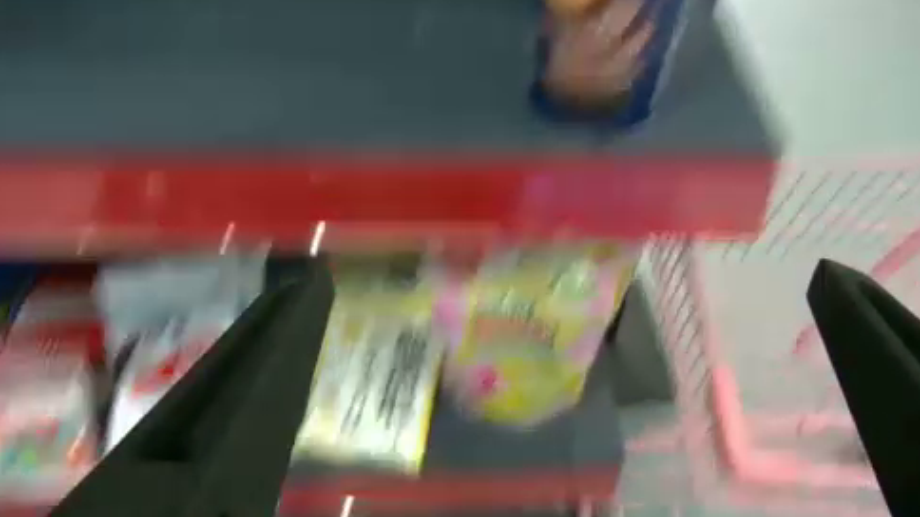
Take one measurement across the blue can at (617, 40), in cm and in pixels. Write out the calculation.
True span ≈ 5.5 cm
Opposite edges: (541, 37), (672, 43)
Apparent span = √((672 − 541)² + (43 − 37)²) = 131 px
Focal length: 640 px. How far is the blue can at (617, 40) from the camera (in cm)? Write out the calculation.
Distance = focal length × true span ÷ apparent span = 640 × 5.5 ÷ 131 = 26.9 cm
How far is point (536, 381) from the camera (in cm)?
61.9
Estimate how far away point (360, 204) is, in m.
0.296
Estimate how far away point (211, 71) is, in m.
0.325
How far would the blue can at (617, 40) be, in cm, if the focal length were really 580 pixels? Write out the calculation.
Distance = focal length × true span ÷ apparent span = 580 × 5.5 ÷ 131 = 24.4 cm
